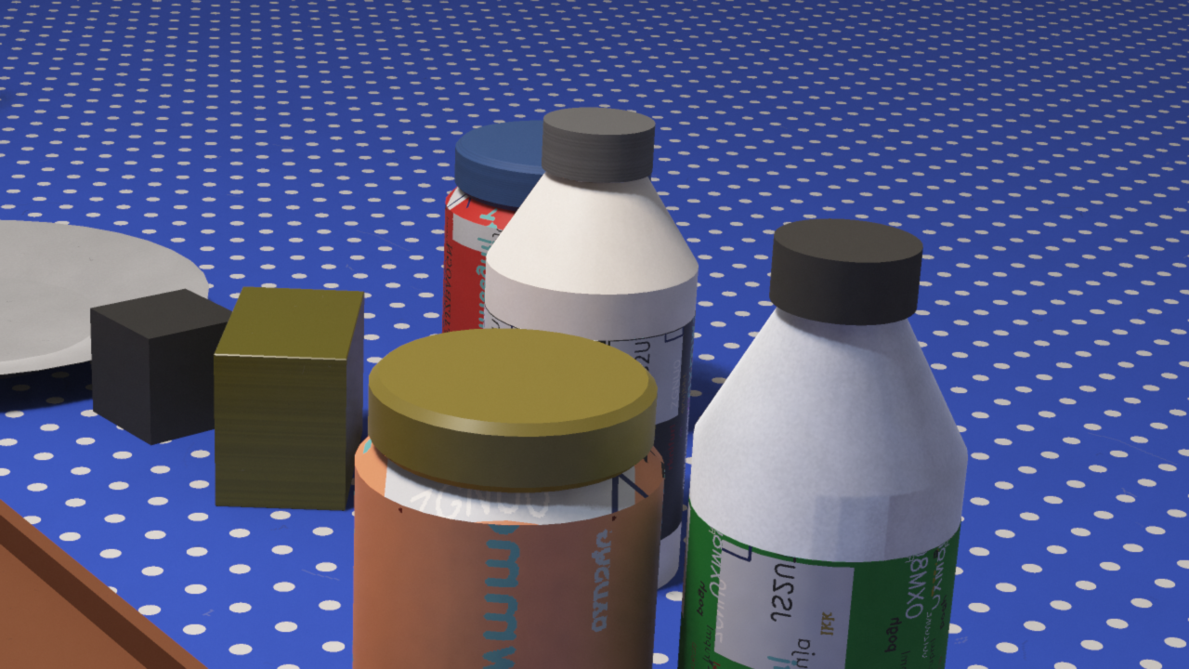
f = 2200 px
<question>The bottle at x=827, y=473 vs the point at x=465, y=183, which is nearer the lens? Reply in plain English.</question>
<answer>That would be the bottle at x=827, y=473.</answer>
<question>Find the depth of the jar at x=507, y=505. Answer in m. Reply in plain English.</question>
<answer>I'd estimate 0.439 metres.</answer>
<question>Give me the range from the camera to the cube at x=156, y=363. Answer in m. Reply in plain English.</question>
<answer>Roughly 0.685 metres from the viewpoint.</answer>
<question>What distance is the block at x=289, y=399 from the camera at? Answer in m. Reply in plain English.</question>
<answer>Around 0.640 metres.</answer>
